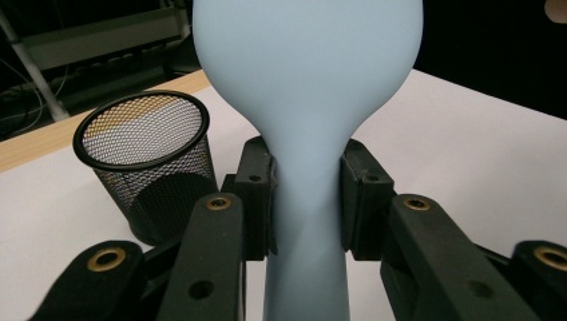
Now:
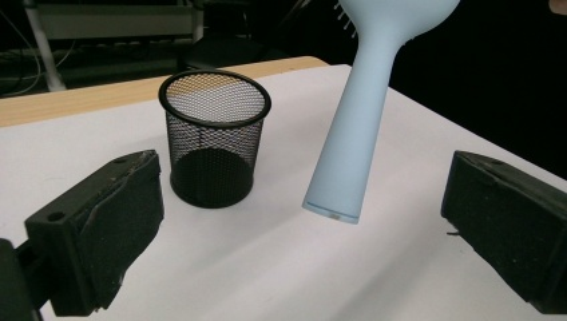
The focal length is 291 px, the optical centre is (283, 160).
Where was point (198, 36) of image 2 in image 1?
[184, 37]
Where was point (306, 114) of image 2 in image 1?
hidden
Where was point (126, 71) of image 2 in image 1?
[123, 86]
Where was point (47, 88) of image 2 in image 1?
[52, 119]
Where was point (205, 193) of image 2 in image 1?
[161, 233]
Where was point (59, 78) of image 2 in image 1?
[60, 106]
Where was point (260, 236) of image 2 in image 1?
hidden
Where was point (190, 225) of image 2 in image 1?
hidden
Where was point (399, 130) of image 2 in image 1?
[392, 107]
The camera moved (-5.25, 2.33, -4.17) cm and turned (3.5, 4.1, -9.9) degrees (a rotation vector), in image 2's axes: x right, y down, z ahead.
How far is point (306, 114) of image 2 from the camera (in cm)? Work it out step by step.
Same point in image 1: hidden, so can't triangulate
Depth by eye: about 43.9 cm
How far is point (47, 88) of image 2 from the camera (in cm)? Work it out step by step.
Same point in image 1: (52, 119)
Lens distortion: small
Without the rotation = (52, 119) rotated by (-3.5, -4.1, 9.9) degrees = (29, 92)
Disparity in x = 29 - 47 = -18 px
Pixels from centre = 29 - 283 = -254 px
Depth = (focal length * move right - pixels from centre * move ahead) / disparity = (291 * (-5.25) - (-254) * (-4.17)) / (-18) = (-1527.75 - 1059.18) / (-18) = -2586.93 / (-18) = 143.7 cm
